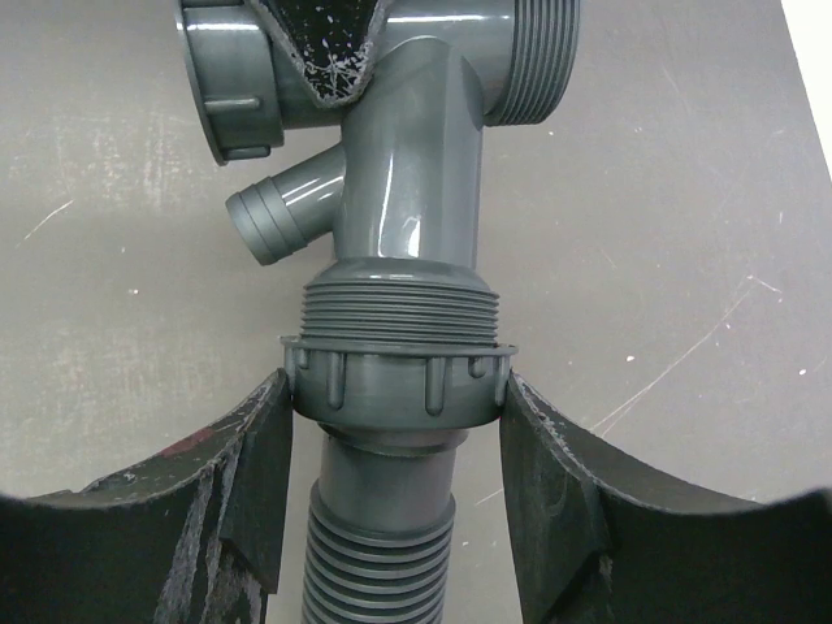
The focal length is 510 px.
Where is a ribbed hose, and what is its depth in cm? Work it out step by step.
Pixel: (368, 577)
Edges: (306, 554), (446, 568)
Apparent span = √((446 − 306)² + (568 − 554)²) = 141 px
True span ≈ 3.9 cm
Distance = focal length × true span ÷ apparent span = 510 × 3.9 ÷ 141 = 14.1 cm
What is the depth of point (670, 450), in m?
0.355
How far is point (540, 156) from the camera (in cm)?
35.6
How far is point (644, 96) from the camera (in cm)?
40.8
